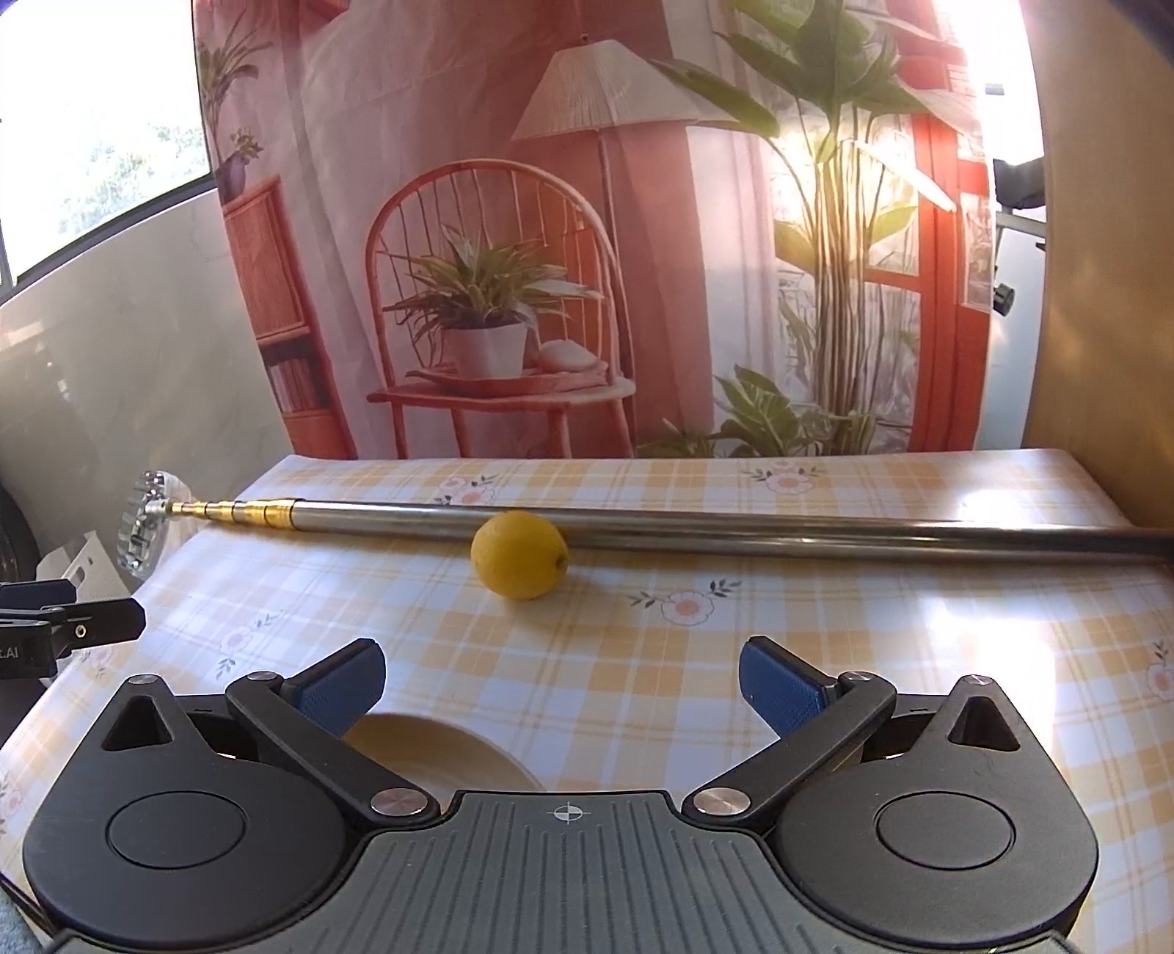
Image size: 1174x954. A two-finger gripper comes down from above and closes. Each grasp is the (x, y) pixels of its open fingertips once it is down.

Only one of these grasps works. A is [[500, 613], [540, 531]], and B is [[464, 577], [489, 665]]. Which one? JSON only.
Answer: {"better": "A", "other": "slips"}

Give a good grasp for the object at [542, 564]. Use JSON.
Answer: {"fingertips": [[459, 591], [582, 548]]}

